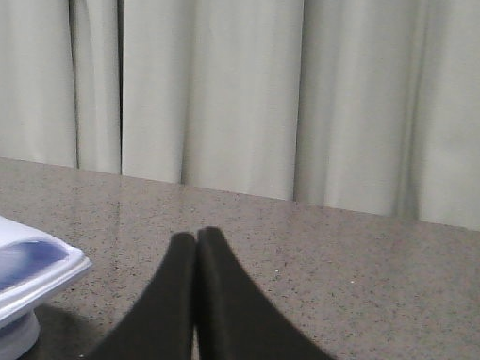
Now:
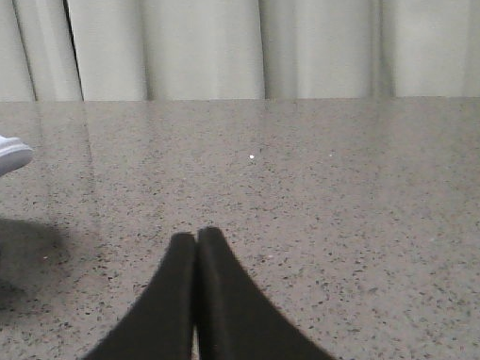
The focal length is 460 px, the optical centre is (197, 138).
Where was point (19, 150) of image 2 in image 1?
[84, 268]
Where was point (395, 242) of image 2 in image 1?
out of view
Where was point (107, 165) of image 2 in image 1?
[141, 256]
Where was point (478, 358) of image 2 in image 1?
out of view
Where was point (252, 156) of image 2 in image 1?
[277, 270]
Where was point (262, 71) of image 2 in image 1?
[293, 174]
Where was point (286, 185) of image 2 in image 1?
[307, 310]
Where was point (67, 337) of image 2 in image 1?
out of view
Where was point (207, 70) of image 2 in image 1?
[241, 164]
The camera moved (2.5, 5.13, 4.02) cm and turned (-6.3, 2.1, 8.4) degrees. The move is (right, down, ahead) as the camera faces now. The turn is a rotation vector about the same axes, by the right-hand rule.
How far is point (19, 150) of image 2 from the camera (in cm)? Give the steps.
Same point in image 1: (84, 268)
Lens distortion: small
With the camera's turn undone = (84, 268) rotated by (6.3, -2.1, -8.4) degrees = (86, 232)
Disparity in y = 232 - 150 = 82 px
Pixels from centre = 232 - 138 = 94 px
Depth = (focal length * move down - pixels from centre * move ahead) / disparity = (460 * 5.13 - 94 * 4.02) / 82 = (2359.8 - 377.88) / 82 = 1981.92 / 82 = 24.2 cm
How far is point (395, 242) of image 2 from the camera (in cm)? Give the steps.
Same point in image 1: out of view, so can't triangulate
Depth by eye: about 29.5 cm
